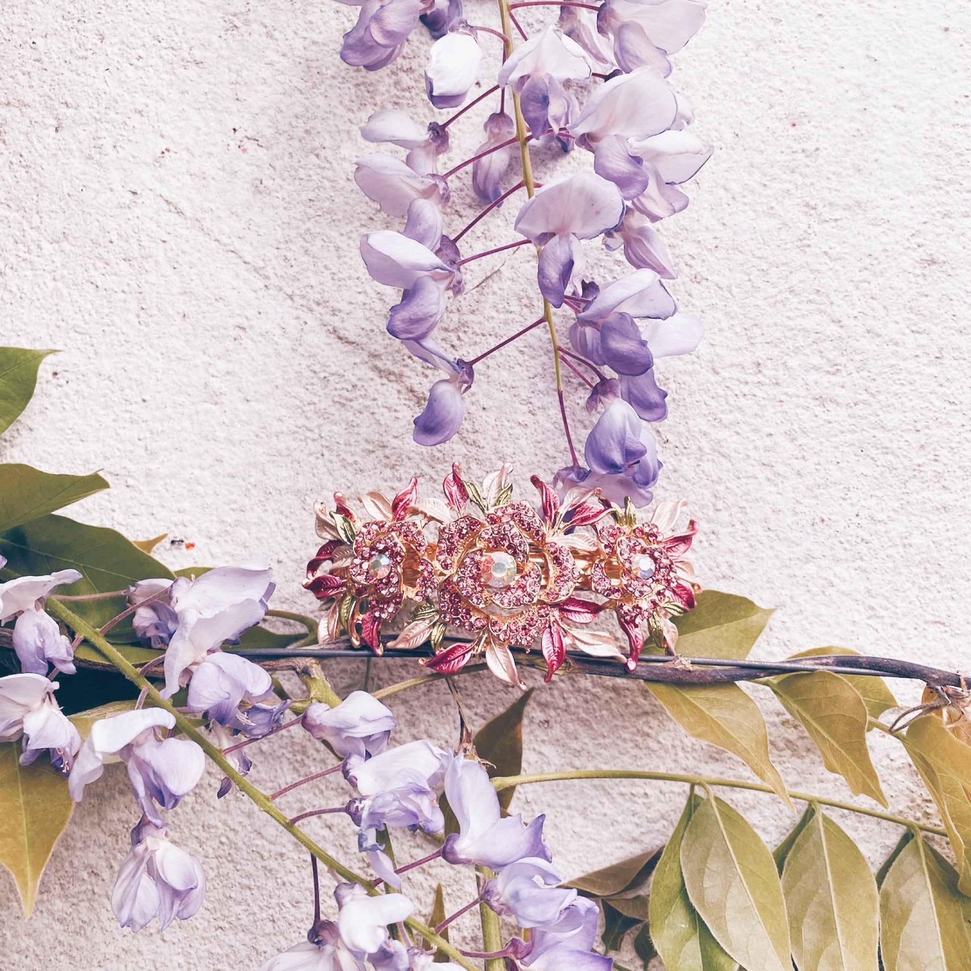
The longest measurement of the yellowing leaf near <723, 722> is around 1.7 inches.
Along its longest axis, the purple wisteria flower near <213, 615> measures 1.3 inches.
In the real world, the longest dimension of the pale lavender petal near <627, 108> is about 0.9 inches.
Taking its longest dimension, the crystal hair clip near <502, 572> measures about 3.4 inches.
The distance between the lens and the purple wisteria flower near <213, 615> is 9.7 inches.
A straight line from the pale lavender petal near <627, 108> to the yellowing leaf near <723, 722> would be 5.4 inches long.
